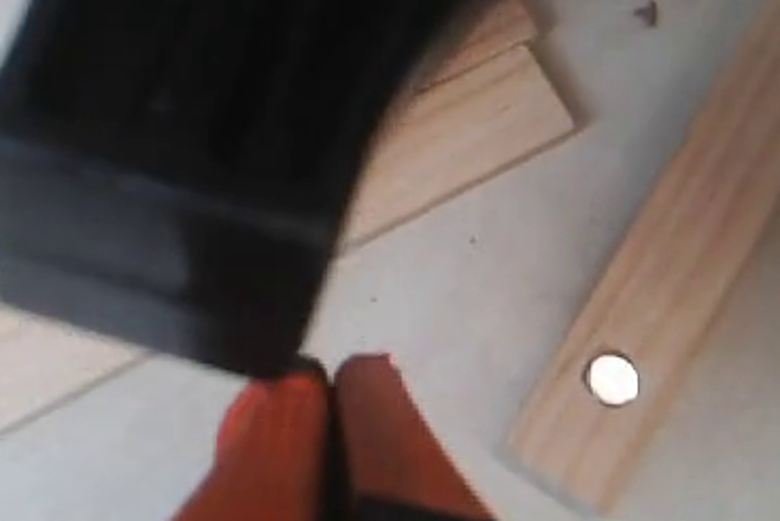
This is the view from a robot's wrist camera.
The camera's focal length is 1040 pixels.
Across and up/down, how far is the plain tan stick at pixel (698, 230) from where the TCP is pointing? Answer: Right: 2.3 in; up: 0.1 in
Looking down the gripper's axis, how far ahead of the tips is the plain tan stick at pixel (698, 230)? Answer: 2.0 in
